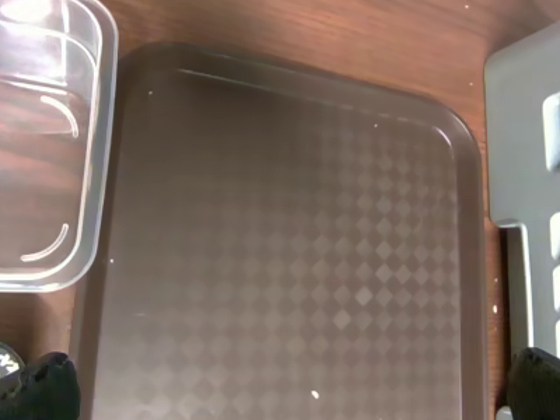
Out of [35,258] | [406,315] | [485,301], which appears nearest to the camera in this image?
[35,258]

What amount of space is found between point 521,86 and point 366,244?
0.645ft

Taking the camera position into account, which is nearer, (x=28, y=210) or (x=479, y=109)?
(x=28, y=210)

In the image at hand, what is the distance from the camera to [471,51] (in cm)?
42.2

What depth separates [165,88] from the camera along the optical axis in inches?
12.17

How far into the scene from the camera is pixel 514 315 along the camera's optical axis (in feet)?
1.213

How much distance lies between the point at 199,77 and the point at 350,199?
0.464ft

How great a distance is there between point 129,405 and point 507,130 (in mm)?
362

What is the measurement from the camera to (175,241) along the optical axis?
0.294 meters

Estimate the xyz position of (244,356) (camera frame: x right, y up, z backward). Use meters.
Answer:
(-0.023, -0.096, -0.298)

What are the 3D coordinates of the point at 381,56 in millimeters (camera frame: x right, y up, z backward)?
(86, 129, -383)

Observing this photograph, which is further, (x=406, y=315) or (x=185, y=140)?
(x=406, y=315)

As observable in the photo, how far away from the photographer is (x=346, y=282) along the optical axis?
1.097 ft

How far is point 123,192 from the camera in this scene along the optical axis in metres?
0.287

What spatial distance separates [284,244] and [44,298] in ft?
0.504

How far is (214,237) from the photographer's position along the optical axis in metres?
0.304

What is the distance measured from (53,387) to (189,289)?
0.206 m

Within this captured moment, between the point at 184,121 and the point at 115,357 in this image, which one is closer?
the point at 115,357

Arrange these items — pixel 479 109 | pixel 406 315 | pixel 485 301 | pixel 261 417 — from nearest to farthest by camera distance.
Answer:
pixel 261 417 < pixel 406 315 < pixel 485 301 < pixel 479 109

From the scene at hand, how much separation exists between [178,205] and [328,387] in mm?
163

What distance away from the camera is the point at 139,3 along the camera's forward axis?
0.316m

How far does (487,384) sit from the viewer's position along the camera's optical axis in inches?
14.19

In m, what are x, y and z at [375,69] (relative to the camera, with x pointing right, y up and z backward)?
(0.080, 0.117, -0.379)
